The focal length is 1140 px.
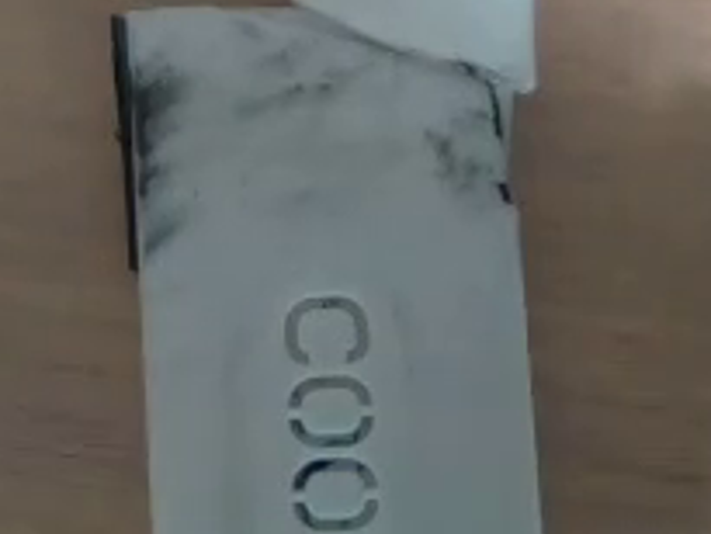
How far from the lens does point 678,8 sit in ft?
0.51

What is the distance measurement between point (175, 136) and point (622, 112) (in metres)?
0.06

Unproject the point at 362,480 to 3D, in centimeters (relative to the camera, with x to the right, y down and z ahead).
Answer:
(0.0, 2.4, 12.8)

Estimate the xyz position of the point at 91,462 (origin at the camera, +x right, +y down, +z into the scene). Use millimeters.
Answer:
(-33, 25, 139)

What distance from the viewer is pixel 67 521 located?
138 millimetres

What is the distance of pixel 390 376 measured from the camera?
0.425ft

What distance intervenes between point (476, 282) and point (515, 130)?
0.089 feet

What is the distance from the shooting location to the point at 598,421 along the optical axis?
0.14 meters

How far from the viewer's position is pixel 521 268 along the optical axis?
0.15 m

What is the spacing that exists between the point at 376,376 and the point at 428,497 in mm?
15

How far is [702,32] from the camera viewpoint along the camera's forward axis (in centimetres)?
15.4

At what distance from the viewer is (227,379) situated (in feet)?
0.42

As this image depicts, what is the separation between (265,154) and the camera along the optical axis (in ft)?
0.43

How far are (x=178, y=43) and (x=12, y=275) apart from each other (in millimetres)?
37
